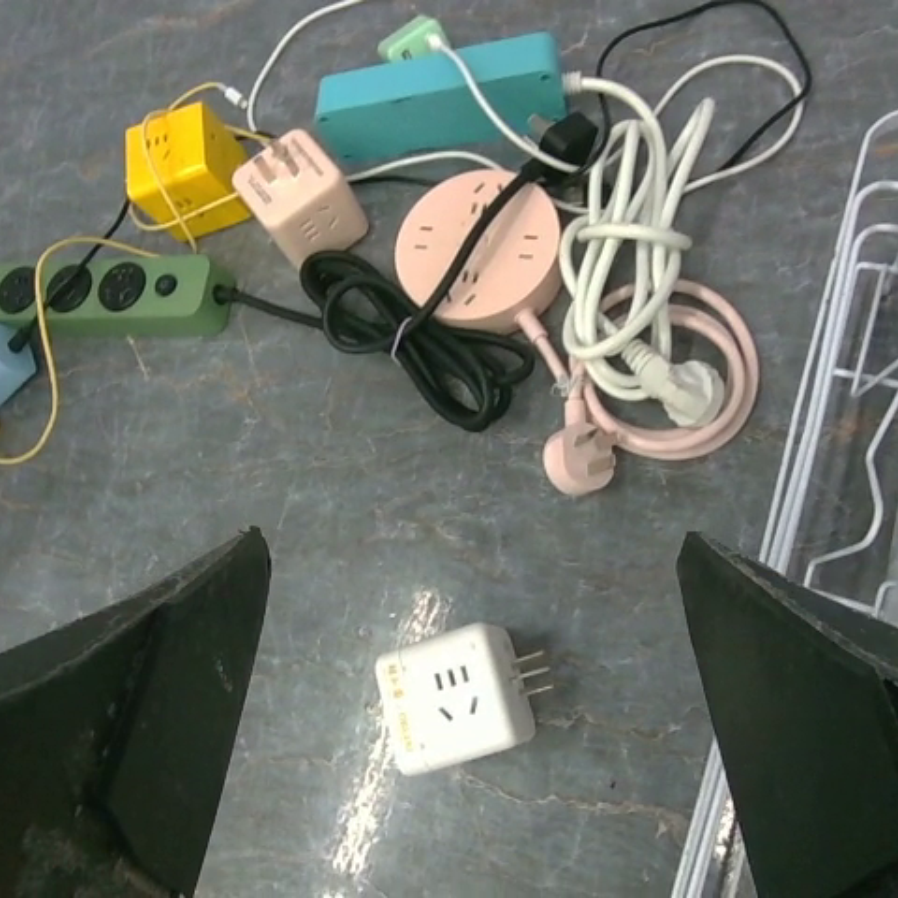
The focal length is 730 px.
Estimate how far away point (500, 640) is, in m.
0.352
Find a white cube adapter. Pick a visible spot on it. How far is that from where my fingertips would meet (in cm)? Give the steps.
Where the fingertips would meet: at (473, 552), depth ≈ 14.9 cm
White cube adapter: at (459, 696), depth ≈ 32.9 cm
Forward = object depth - fingertip depth = 32.9 - 14.9 = 18.0 cm
Right of the fingertips ≈ -0.9 cm
Down from the fingertips ≈ 9.0 cm
Straight-line distance = √(forward² + right² + down²) = √(18.0² + (-0.9)² + 9.0²) = 20.1 cm
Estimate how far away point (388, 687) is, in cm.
33.8
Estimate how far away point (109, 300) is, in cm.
49.1
